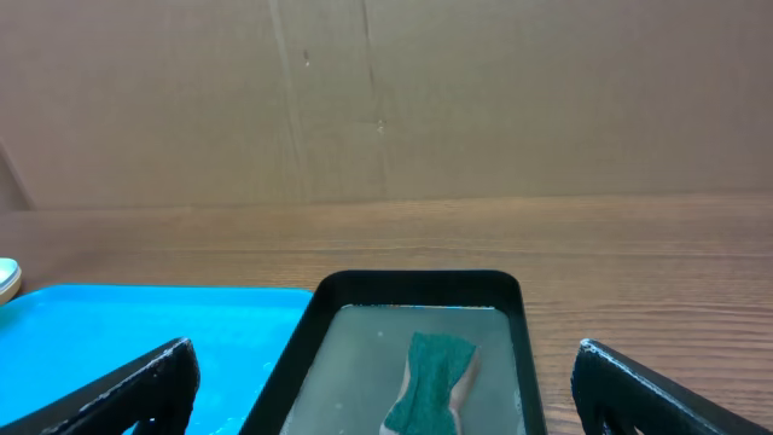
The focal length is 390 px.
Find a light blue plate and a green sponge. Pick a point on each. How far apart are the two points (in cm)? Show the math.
Light blue plate: pixel (79, 328), depth ≈ 43.4 cm
Green sponge: pixel (441, 364), depth ≈ 29.2 cm
Offset across the image ≈ 38.4 cm
Depth offset = 43.4 - 29.2 = 14.2 cm
Distance = sqrt(offset across the image^2 + depth offset^2) = sqrt(38.4^2 + 14.2^2) = 40.9 cm
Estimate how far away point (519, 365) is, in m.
0.304
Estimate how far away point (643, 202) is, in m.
0.542
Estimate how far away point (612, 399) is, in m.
0.079
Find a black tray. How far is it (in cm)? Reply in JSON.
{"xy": [353, 288], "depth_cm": 40.1}
